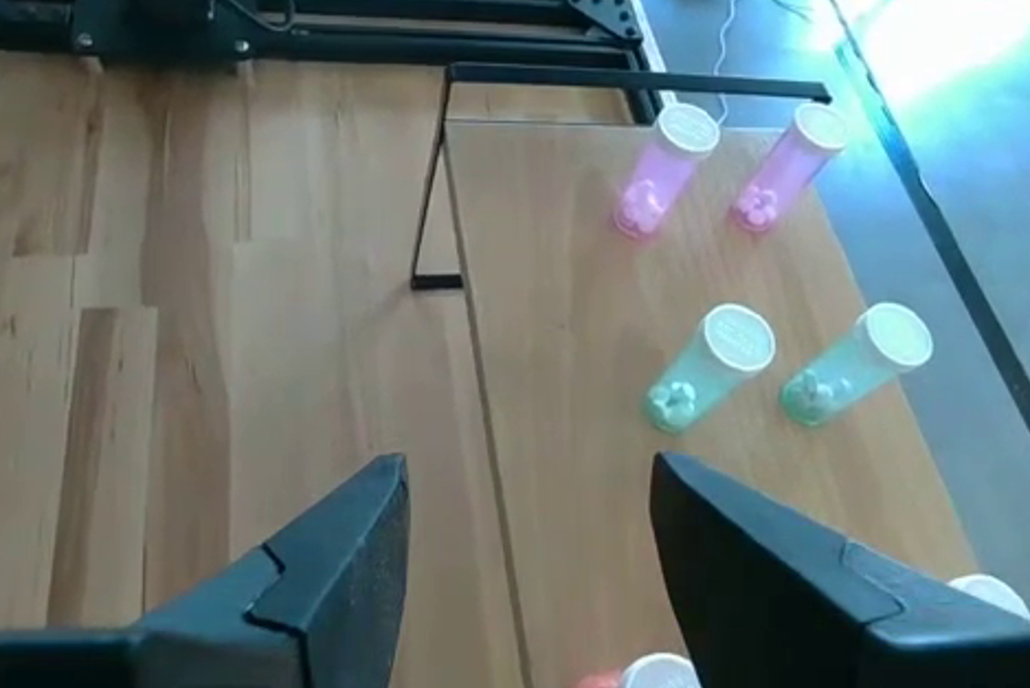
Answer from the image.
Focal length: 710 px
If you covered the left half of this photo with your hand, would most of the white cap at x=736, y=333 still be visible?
Yes.
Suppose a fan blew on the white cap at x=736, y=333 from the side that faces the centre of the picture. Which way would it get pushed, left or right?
Right.
